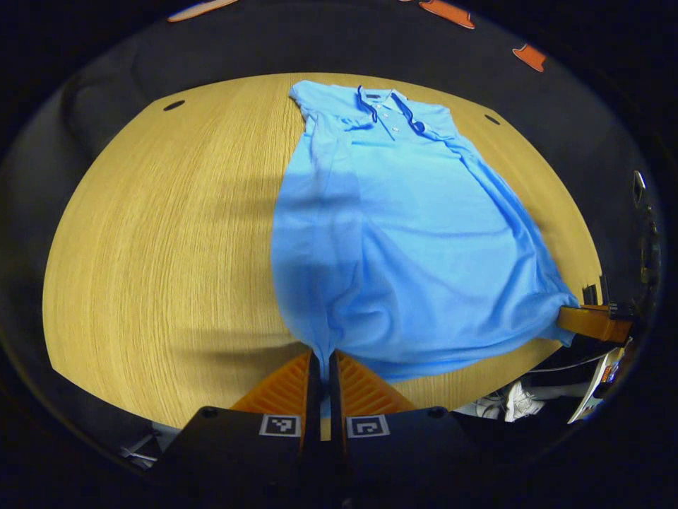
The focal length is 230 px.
What's the length of the vector from the wooden table at [154, 247] to point [186, 241] (m)? Use a full sentence. The segment joining the wooden table at [154, 247] and point [186, 241] has a length of 0.042 metres.
Work out how far the wooden table at [154, 247] is from the camera's viewpoint. Report lengths in m. Use a full sentence. The distance between the lens and the wooden table at [154, 247] is 0.177 metres.
How far into the scene is point [193, 401], counting from the camera (m)? Tell me briefly. Point [193, 401] has a depth from the camera of 0.125 metres.
Compare the depth of point [265, 348] and point [331, 88]. Which is farther? Use a full sentence. Between point [265, 348] and point [331, 88], the one lying at greater depth is point [331, 88].
I want to know how far point [186, 241] is from the camera. Report lengths in m. Tell me briefly. The camera sees point [186, 241] at a depth of 0.186 metres.
Who is nearer to the camera, point [444, 318] or point [445, 130]? Use a full sentence. Of point [444, 318] and point [445, 130], the one in front from the camera's view is point [444, 318].
Compute the depth of point [337, 398] in camera coordinates. Report lengths in m. Tell me briefly. The scene depth at point [337, 398] is 0.086 metres.
